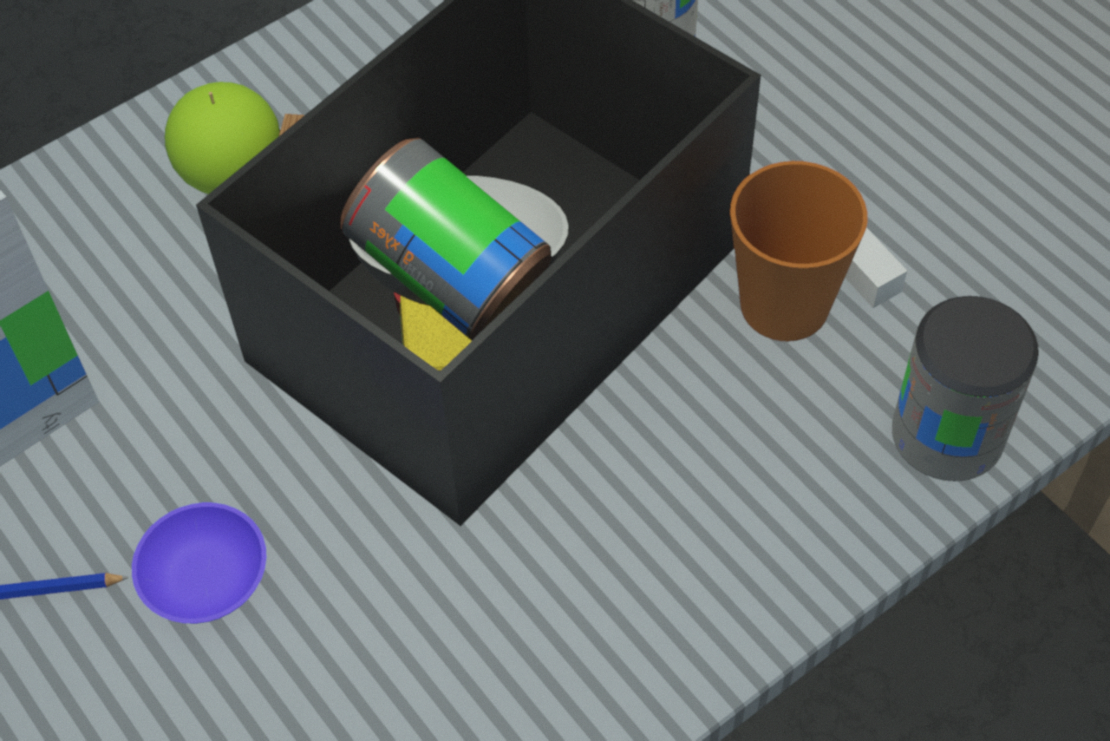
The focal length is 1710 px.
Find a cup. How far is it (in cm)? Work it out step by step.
Pixel: (793, 232)
Edge pixels: (750, 325), (820, 165)
Span in pixels = sqrt((820 - 750)^2 + (325 - 165)^2) = 175 px
Physical span: about 11.9 cm
Distance from the camera = focal length * physical span / span in pixels = 1710 * 11.9 / 175 = 116.3 cm
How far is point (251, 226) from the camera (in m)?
1.08
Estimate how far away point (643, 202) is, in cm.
104.1
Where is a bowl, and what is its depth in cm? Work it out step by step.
Pixel: (199, 562)
Edge pixels: (132, 563), (265, 563)
Span in pixels = 265 - 132 = 133 px
Physical span: about 8.3 cm
Distance from the camera = focal length * physical span / span in pixels = 1710 * 8.3 / 133 = 106.7 cm
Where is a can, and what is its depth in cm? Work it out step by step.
Pixel: (443, 236)
Edge pixels: (366, 172), (516, 298)
Span in pixels = sqrt((516 - 366)^2 + (298 - 172)^2) = 196 px
Physical span: about 11.4 cm
Distance from the camera = focal length * physical span / span in pixels = 1710 * 11.4 / 196 = 99.5 cm
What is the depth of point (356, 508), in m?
1.10
